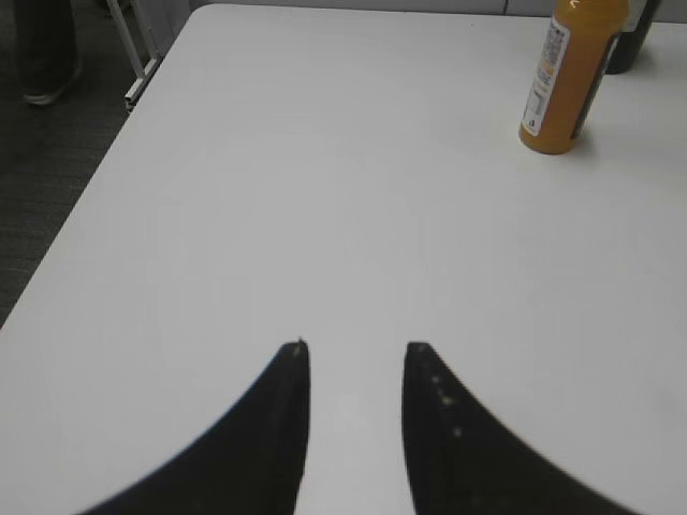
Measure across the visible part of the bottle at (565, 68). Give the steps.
Real size ~ 5.1 cm
Opposite edges: (541, 59), (599, 82)
Size in the image = sqrt((599 - 541)**2 + (82 - 59)**2) = 62 px
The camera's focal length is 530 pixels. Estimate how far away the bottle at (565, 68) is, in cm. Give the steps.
Depth = focal length * real size / size in the image = 530 * 5.1 / 62 = 43.6 cm
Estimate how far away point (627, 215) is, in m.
0.442
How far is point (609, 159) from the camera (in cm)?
48.4
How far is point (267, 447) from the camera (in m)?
0.077
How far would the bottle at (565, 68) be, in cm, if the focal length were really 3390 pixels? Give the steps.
Depth = focal length * real size / size in the image = 3390 * 5.1 / 62 = 278.9 cm
